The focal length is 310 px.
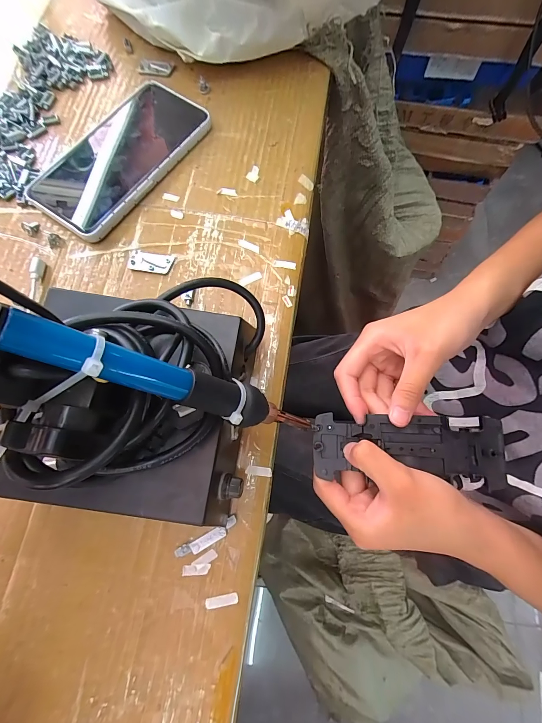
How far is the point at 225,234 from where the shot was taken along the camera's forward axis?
0.877ft

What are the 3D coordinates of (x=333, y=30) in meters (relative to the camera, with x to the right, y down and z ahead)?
(0.064, -0.340, 0.318)

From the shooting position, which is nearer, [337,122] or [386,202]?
[337,122]

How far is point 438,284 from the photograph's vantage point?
1.17 meters

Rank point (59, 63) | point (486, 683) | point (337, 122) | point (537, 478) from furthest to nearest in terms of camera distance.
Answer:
1. point (486, 683)
2. point (337, 122)
3. point (59, 63)
4. point (537, 478)

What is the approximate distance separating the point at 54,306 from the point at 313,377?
12.62 inches

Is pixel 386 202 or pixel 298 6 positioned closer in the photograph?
pixel 298 6

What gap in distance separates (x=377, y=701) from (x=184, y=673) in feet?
2.67

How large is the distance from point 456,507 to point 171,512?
16.9 cm

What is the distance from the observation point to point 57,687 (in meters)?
0.18

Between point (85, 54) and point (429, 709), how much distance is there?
1491 mm

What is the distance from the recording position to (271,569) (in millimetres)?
782

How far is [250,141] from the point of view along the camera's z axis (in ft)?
0.96

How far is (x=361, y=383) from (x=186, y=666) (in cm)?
21.6

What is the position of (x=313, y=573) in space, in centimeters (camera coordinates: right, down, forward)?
(9.9, 49.6, 72.6)

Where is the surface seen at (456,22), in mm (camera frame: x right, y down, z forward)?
(321, -585, 534)

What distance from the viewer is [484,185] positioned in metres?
0.78

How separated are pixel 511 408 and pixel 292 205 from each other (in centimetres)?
26.6

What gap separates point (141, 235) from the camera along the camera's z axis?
0.26 m

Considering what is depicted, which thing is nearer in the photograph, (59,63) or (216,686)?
(216,686)

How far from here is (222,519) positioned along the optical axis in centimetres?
20.7

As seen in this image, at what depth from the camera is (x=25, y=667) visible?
0.19 metres

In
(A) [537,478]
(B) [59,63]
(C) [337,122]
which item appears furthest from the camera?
(C) [337,122]
